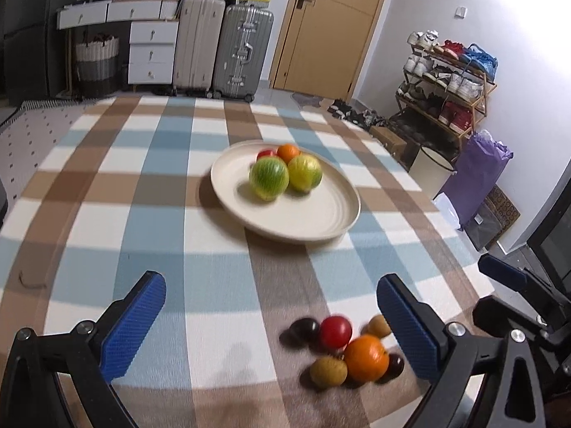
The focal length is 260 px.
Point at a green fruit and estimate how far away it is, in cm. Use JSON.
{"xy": [270, 177], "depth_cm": 29.5}
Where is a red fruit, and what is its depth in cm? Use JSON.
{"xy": [336, 328], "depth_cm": 18.1}
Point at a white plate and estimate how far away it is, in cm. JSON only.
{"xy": [322, 214], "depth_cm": 32.5}
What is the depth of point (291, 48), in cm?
207.1
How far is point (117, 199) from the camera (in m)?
0.261
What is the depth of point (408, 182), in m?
0.477
